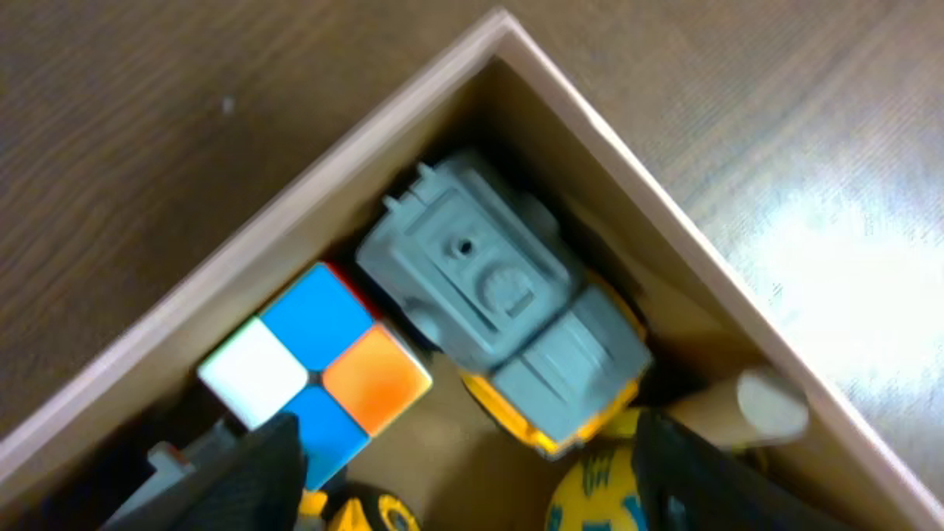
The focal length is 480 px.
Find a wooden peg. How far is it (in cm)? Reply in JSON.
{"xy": [745, 410], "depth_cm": 10.6}
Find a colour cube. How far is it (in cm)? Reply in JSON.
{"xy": [319, 368], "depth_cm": 14.2}
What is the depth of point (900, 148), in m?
0.21
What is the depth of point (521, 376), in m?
0.13
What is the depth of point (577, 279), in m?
0.13
